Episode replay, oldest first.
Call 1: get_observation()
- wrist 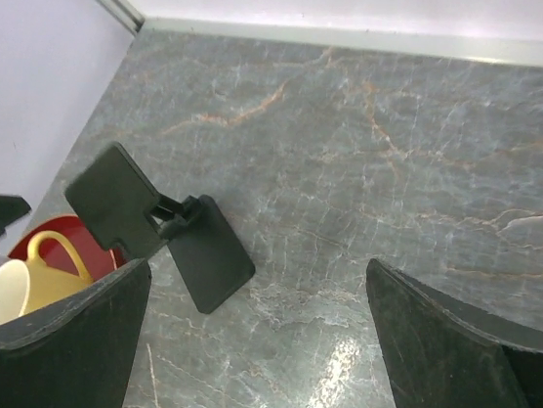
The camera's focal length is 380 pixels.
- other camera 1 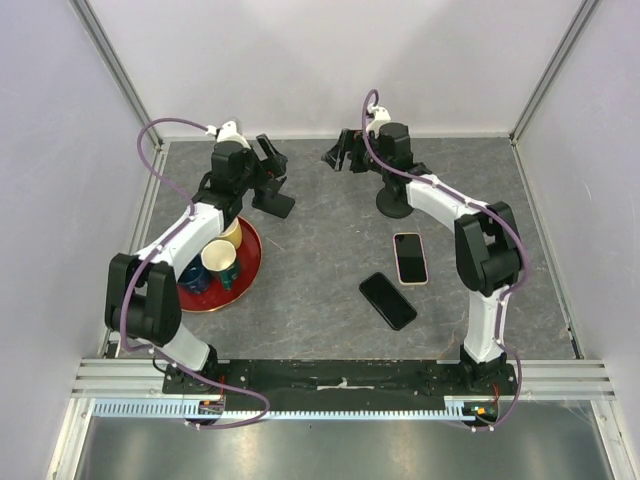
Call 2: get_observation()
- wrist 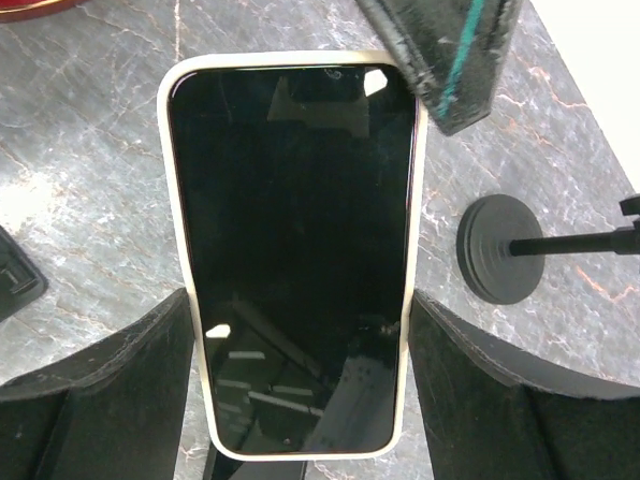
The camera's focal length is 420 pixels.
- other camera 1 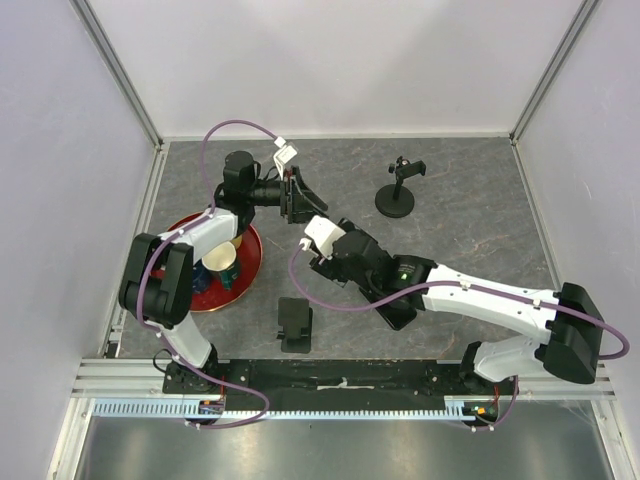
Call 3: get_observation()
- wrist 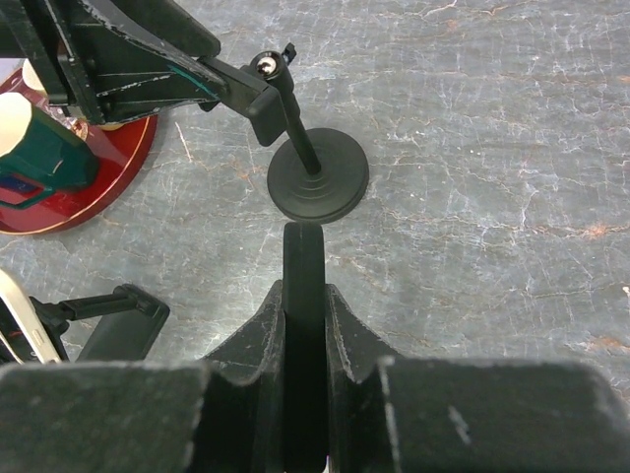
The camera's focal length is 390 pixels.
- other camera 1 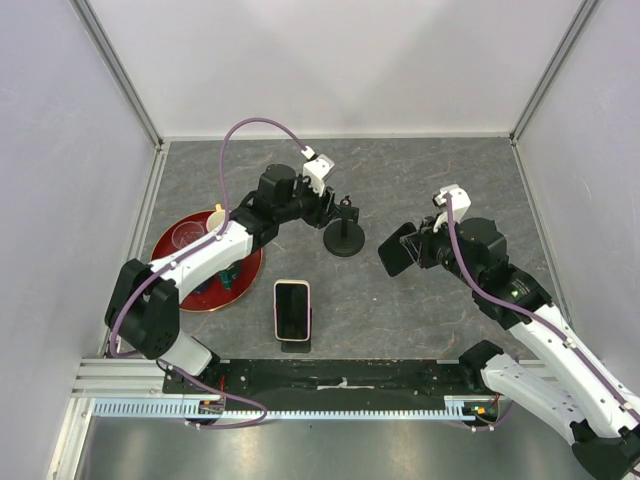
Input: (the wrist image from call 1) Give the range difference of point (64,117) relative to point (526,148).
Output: Around 36.5 cm deeper.
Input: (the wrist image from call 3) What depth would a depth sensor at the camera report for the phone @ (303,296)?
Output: It's about 10.6 cm away.
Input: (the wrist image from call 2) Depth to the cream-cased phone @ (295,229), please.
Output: About 12.8 cm.
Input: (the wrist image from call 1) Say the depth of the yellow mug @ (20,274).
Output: Maybe 36.3 cm.
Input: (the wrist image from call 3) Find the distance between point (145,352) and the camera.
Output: Its depth is about 40.7 cm.
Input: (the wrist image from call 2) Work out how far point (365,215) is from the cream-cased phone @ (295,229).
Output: Roughly 2.1 cm in a straight line.
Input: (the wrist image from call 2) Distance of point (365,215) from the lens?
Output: Roughly 12.7 cm.
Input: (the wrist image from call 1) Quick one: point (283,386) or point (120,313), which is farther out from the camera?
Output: The more distant is point (283,386).
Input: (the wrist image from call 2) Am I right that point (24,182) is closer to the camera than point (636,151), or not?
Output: yep
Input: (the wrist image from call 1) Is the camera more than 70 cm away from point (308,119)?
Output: nope
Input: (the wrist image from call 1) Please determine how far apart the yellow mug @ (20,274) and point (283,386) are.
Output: I'd say 27.3 cm.
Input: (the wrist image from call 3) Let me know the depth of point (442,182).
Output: It's about 39.6 cm away.
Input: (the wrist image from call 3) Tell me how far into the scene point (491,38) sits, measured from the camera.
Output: 43.5 cm.
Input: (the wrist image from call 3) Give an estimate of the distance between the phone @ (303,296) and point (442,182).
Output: I get 32.8 cm.
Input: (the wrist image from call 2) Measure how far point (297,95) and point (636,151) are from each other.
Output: roughly 62.1 cm
